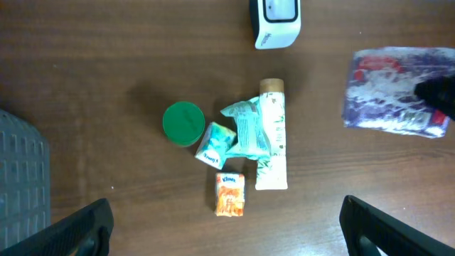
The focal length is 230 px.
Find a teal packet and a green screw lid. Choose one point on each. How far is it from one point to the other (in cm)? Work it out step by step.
Teal packet: pixel (218, 138), depth: about 41.9 cm
Green screw lid: pixel (183, 120), depth: about 36.2 cm
Gap in the image plane: about 6.0 cm
Depth gap = 41.9 - 36.2 = 5.7 cm
Straight-line distance = sqrt(gap in the image plane^2 + depth gap^2) = sqrt(6.0^2 + 5.7^2) = 8.3 cm
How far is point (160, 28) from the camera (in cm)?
46.5
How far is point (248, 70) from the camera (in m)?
0.490
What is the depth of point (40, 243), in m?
0.061
